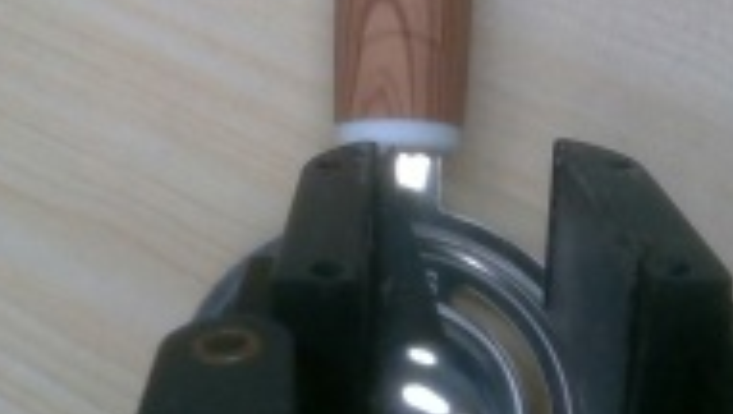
Looking at this photo, what's the depth of the point at (x=155, y=408)?
I'd say 6.4 cm.
Could you estimate how far the point at (x=577, y=162) is from the camera?
It's roughly 9.6 cm from the lens.
What's the distance from my viewpoint to the point at (x=493, y=335)?
12.4 cm, roughly.
Tell which is farther away: the point at (x=608, y=47) or the point at (x=704, y=396).
The point at (x=608, y=47), it's more distant.
How much distance separates the camera from the point at (x=374, y=197)?
I'd say 9.3 cm.
Say the depth of the point at (x=489, y=189).
The point at (x=489, y=189) sits about 15.2 cm away.
Estimate, in the real 3D scene, the distance from the point at (x=374, y=197) to the point at (x=608, y=47).
7.4 cm or so.
